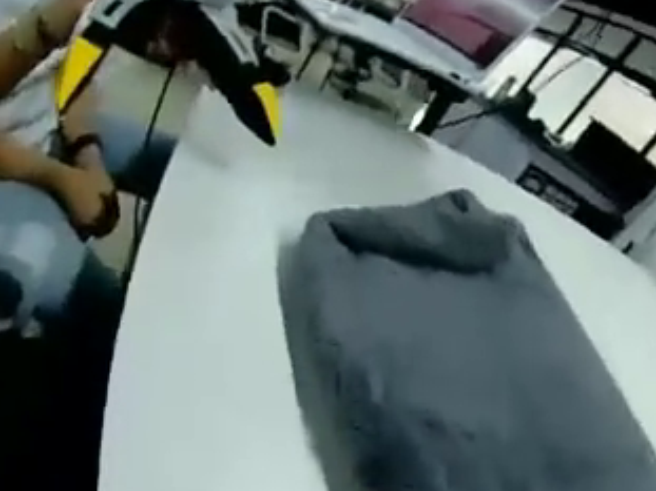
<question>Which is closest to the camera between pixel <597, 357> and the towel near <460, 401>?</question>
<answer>The towel near <460, 401></answer>
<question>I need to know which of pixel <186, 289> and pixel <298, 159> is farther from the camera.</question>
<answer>Pixel <298, 159></answer>
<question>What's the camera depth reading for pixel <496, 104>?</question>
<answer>271.5cm</answer>
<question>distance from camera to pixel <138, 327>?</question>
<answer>18.6cm</answer>
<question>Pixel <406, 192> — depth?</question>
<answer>46.7cm</answer>
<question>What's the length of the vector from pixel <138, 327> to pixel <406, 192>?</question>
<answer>33.8cm</answer>
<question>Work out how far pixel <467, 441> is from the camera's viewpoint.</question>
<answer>19.8cm</answer>
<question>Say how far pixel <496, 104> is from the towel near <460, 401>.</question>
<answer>288.0cm</answer>
